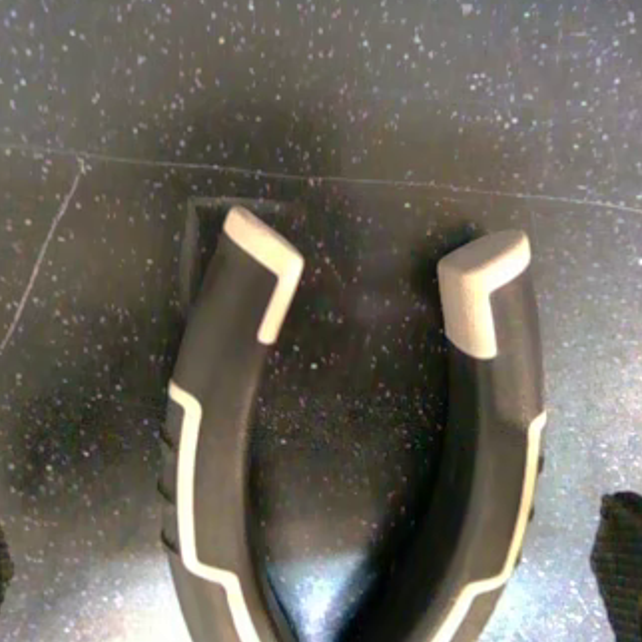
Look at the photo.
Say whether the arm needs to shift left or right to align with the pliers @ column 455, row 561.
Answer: right
